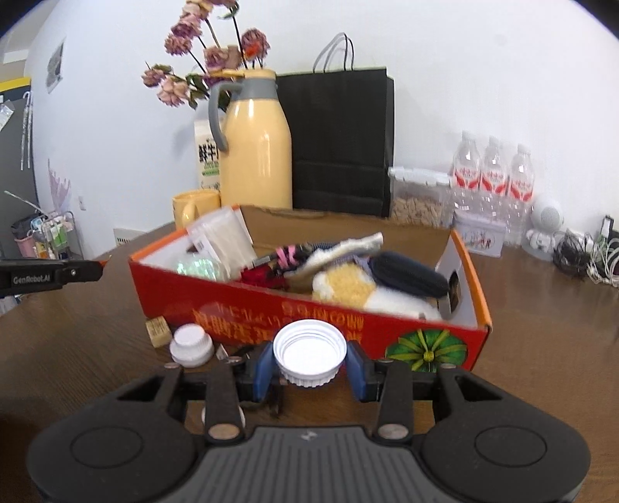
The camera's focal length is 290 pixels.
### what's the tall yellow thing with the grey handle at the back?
It's a yellow jug or thermos-style pitcher with a grey handle and lid.

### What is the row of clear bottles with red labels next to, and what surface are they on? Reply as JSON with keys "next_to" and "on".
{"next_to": "clear tubs with white lids", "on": "brown table"}

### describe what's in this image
A black two-jaw gripper has a white round cap at its fingertips in front of an open red box of mixed items on a brown table, with a jug, a black paper bag, tubs and bottles behind.

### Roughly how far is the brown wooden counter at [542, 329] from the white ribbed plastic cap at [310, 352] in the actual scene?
314mm

